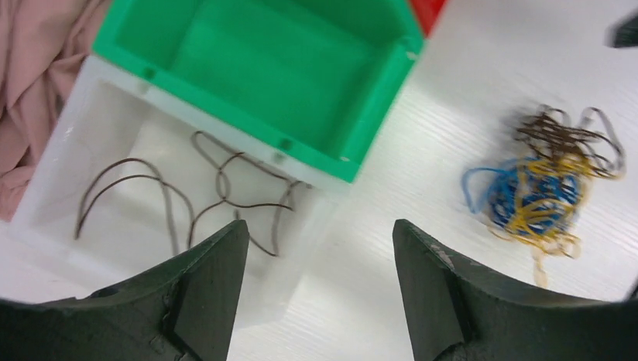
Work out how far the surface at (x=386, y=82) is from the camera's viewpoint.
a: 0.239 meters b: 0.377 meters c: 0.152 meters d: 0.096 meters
a: 0.239 meters
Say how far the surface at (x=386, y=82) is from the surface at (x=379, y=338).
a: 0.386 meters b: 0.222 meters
b: 0.222 meters
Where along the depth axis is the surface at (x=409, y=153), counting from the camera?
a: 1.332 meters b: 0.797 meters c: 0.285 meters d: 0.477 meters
c: 0.285 meters
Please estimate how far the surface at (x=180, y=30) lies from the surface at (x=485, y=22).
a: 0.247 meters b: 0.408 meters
a: 0.247 meters
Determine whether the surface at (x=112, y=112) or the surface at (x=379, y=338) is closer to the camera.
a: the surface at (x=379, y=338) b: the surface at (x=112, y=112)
b: the surface at (x=112, y=112)
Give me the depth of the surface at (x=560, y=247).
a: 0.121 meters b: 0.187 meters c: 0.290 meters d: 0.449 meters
c: 0.290 meters
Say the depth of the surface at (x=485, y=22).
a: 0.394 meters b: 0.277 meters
b: 0.277 meters
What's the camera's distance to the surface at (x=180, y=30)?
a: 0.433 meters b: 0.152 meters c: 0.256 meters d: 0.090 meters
c: 0.256 meters
